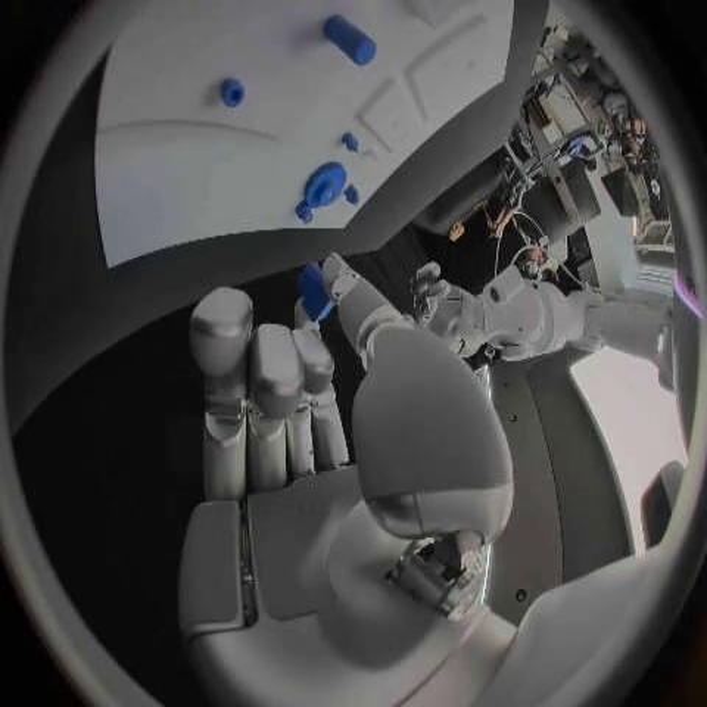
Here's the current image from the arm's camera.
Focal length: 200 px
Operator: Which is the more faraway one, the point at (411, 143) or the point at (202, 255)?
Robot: The point at (411, 143).
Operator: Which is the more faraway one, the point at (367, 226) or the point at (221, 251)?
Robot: The point at (367, 226).
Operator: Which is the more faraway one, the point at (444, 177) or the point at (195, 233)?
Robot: The point at (444, 177).
